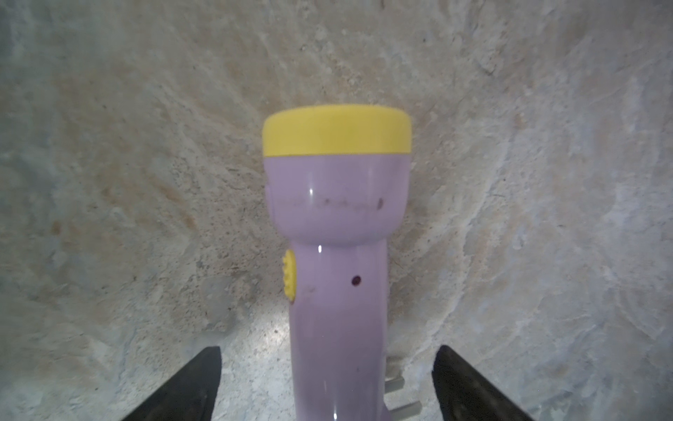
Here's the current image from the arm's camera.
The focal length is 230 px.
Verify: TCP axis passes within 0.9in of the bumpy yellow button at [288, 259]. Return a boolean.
false

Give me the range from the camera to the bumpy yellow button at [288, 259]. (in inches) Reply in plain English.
The depth of the bumpy yellow button at [288, 259] is 3.0in.

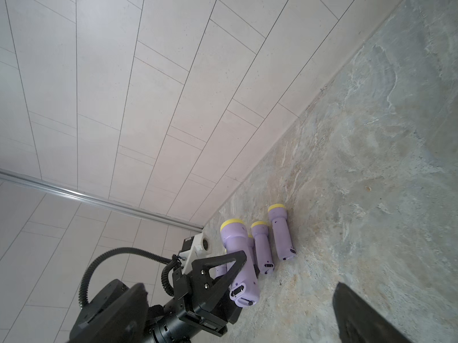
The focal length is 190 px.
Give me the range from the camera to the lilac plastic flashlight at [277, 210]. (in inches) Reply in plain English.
The depth of the lilac plastic flashlight at [277, 210] is 18.9in.

